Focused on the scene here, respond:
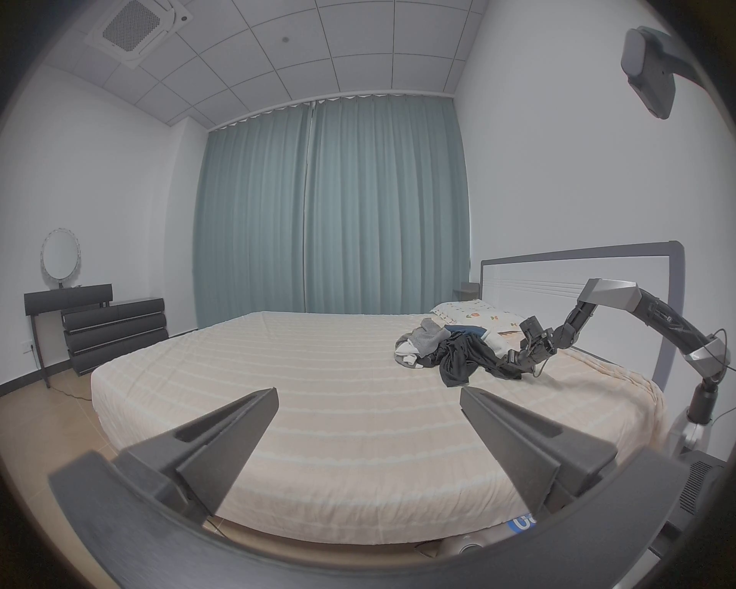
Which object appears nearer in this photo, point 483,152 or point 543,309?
point 543,309

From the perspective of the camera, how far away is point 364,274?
6.419ft

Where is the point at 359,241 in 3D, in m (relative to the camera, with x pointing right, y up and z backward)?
(-0.075, 0.523, -1.928)

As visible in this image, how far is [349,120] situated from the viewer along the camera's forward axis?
1.798m

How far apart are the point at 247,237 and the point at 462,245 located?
234.8cm

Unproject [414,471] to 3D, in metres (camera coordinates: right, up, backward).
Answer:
(0.082, -0.307, -0.266)

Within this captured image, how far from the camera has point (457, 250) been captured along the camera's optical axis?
6.183 feet

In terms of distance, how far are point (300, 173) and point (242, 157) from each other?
92.8 cm

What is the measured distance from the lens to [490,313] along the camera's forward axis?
1.051 metres

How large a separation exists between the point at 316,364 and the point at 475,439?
0.567 meters

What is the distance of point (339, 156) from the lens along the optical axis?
185.2 centimetres

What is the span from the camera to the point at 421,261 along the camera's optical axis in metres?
1.916

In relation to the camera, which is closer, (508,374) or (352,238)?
(508,374)

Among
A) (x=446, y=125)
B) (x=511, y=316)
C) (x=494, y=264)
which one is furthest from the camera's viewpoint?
(x=446, y=125)

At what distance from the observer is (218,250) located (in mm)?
2059

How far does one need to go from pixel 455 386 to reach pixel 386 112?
2.625 metres

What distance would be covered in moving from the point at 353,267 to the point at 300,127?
71.48 inches

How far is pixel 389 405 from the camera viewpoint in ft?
1.537

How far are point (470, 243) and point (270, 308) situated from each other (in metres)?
2.242

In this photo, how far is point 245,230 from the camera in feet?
6.588

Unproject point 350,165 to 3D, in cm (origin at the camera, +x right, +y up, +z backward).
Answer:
(-17.1, 134.7, -185.4)

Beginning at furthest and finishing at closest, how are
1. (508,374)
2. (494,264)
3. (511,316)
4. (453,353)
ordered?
(494,264) > (511,316) > (453,353) > (508,374)

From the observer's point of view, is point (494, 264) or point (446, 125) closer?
point (494, 264)
